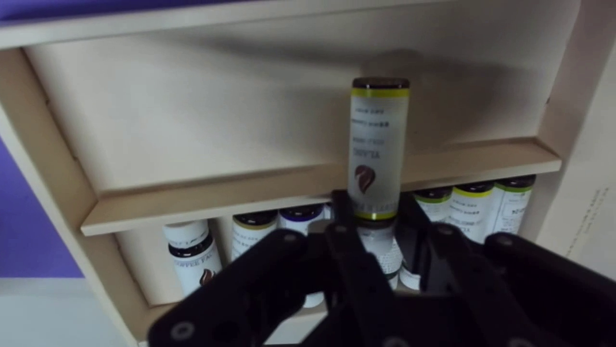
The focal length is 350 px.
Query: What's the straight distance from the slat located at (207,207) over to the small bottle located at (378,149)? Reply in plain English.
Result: That's roughly 9.0 cm.
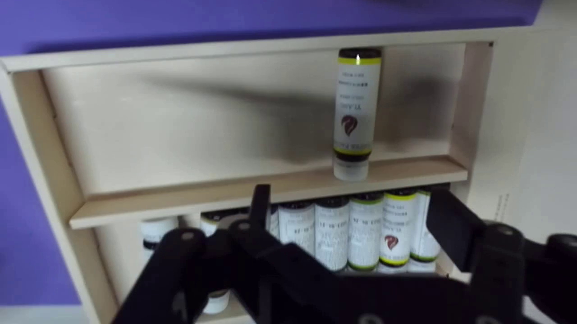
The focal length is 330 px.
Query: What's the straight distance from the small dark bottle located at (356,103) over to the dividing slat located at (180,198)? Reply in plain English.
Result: That's roughly 12.1 cm.
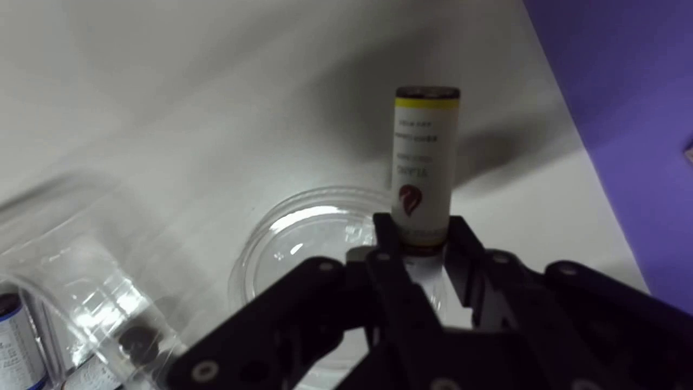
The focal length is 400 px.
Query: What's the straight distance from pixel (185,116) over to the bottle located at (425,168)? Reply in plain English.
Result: That's roughly 13.0 cm.
